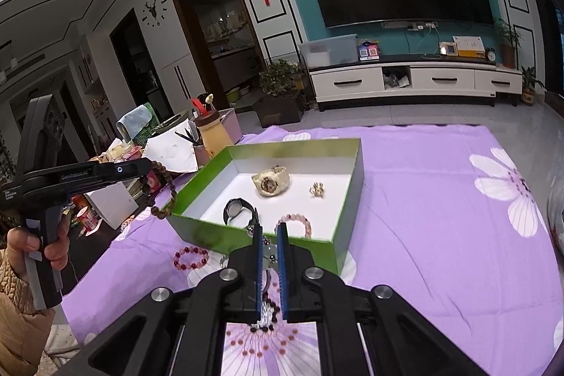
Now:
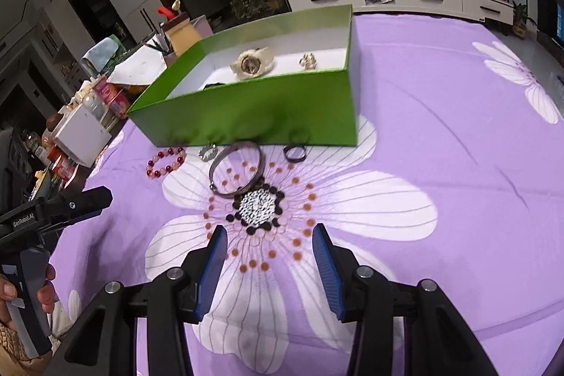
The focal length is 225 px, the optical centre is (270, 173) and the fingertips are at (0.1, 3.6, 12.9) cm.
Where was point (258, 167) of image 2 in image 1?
[265, 285]
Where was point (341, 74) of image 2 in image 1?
[329, 244]
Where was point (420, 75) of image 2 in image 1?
[408, 208]
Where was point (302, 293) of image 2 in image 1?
[282, 374]
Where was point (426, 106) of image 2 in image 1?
[403, 243]
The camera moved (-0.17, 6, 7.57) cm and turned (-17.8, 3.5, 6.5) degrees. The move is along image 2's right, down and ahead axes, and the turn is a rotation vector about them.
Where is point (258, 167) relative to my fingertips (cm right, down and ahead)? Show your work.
Match in image 1: (265, 285)
Lens distortion: too large to triangulate
Estimated depth ≈ 19.9 cm
Right of the camera = (x - centre x) * depth / focal length = (258 - 270) * 19.9 / 225 = -1.1 cm
Down from the camera = (y - centre y) * depth / focal length = (167 - 173) * 19.9 / 225 = -0.5 cm
From the fingertips = (right, down, depth) - fingertips = (-1.1, -0.5, 19.9) - (0.1, 3.6, 12.9) = (-1.2, -4.1, 7.0) cm
Would the fingertips close on that exact spot? no
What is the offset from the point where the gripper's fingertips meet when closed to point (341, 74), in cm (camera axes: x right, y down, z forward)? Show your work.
Match in image 1: (329, 244)
Lens distortion: too large to triangulate
Estimated depth ≈ 12.9 cm
Right of the camera ≈ 4.6 cm
Down from the camera ≈ -6.4 cm
From the fingertips = (right, down, depth) - fingertips = (4.6, -6.4, 12.9) - (0.1, 3.6, 12.9) = (4.5, -10.0, 0.0) cm
Would the fingertips close on that exact spot? no
